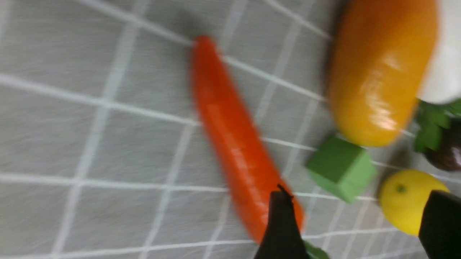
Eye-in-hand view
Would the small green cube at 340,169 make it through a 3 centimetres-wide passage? no
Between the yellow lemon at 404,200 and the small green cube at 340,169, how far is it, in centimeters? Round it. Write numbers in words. twelve centimetres
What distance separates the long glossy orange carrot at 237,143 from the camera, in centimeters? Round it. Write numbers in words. seventeen centimetres
